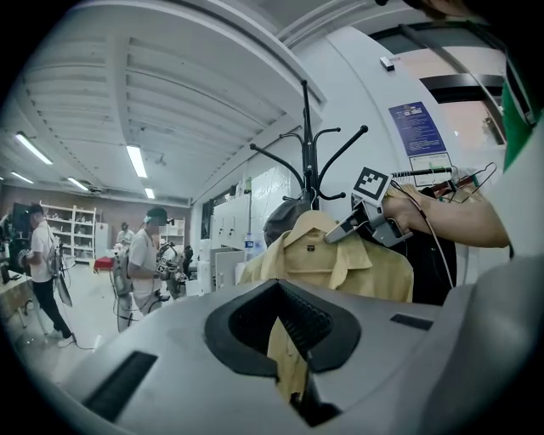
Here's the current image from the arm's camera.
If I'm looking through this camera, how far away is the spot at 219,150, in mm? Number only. 2019
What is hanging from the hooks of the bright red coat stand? The coat stand is not bright red; it is black or very dark, and a dark item appears to hang on it.
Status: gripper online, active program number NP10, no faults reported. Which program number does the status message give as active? NP10
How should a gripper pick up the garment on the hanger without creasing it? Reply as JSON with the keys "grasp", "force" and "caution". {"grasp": "hold the hanger near its neck or hook rather than the fabric", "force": "gentle but firm", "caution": "keep the hanger level so the garment does not slip off"}
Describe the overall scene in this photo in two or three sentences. A fisheye view shows a bright indoor workspace with long ceiling lights, shelves and several people in the background. In front, a garment hangs on a hanger near a dark coat stand, and an arm reaches in from the right holding a gripper device with a black-and-white square marker.
